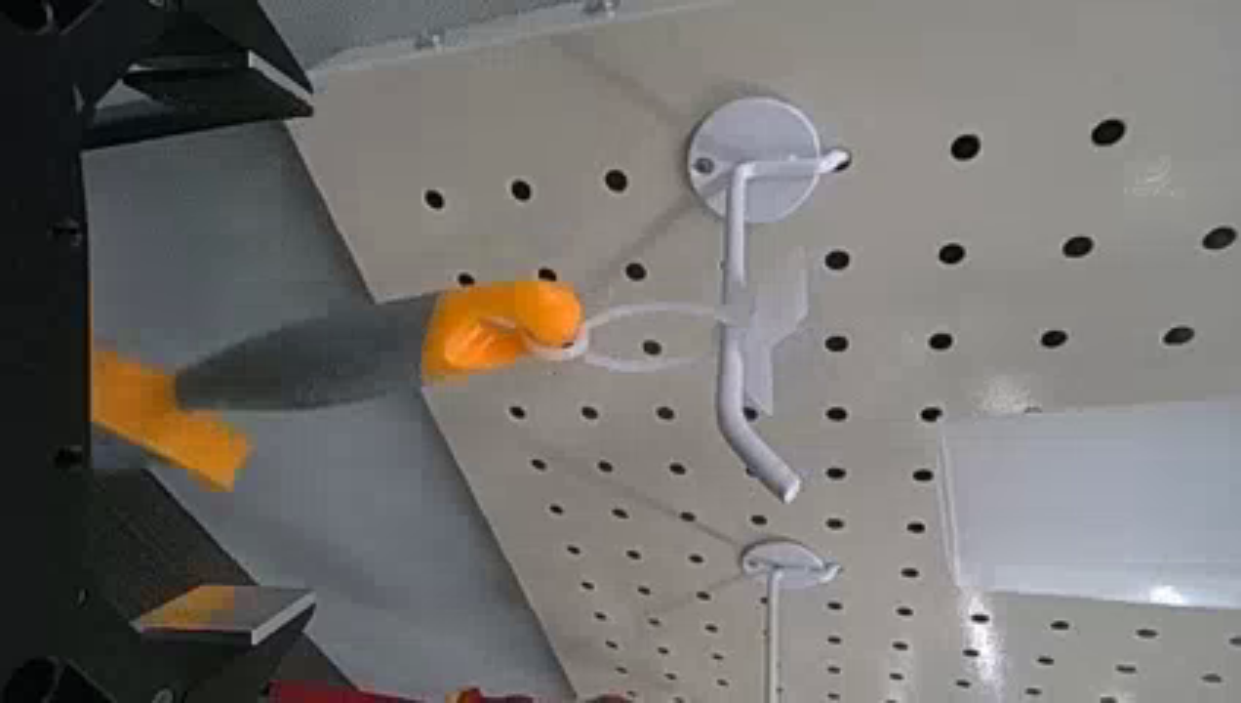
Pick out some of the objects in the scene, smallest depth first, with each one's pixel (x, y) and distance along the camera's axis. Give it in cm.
- white metal hook: [756, 455], 9.0 cm
- beige pegboard: [1028, 200], 15.4 cm
- white metal hook: [785, 563], 26.1 cm

